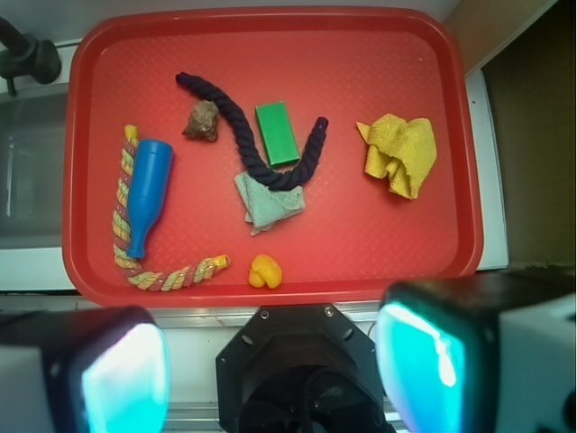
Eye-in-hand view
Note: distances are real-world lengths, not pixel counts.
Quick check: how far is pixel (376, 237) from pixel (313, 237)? 6.3 cm
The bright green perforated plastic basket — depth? I can't see the bright green perforated plastic basket here.
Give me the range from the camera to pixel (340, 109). 30.1 cm
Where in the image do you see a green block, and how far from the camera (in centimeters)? (277, 133), 28.8 cm
